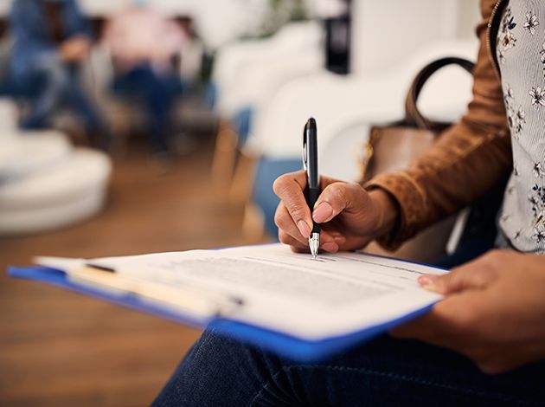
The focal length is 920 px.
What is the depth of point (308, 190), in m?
0.88
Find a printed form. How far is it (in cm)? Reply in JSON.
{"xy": [291, 286], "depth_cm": 70.0}
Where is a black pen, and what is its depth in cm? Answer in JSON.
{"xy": [311, 177], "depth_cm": 87.1}
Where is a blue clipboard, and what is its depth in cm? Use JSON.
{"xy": [222, 325], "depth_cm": 66.5}
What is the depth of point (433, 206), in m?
0.99
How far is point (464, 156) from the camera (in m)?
1.00
